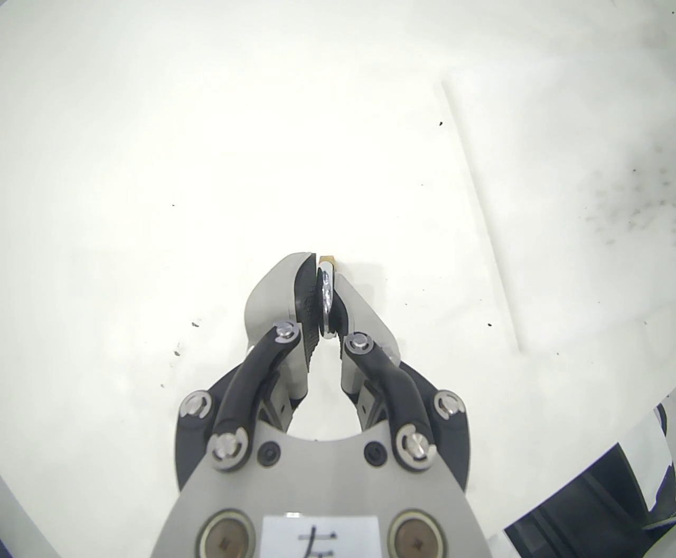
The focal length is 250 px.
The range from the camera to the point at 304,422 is 17.4 cm.
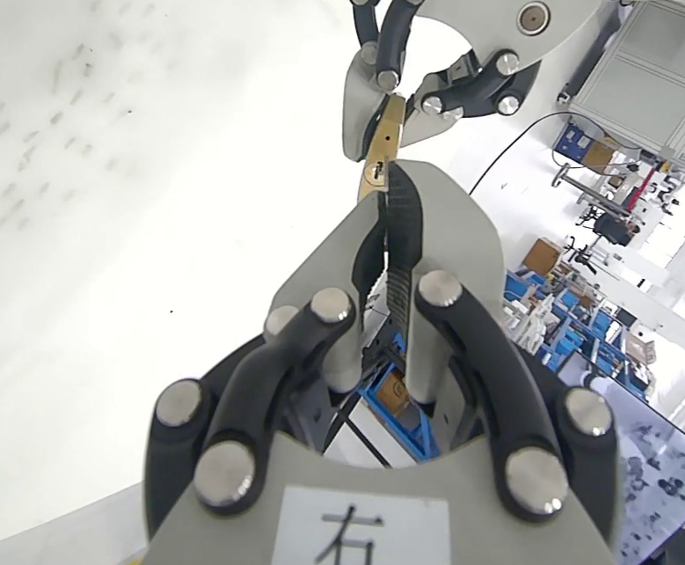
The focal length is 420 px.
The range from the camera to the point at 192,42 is 22.0 cm.
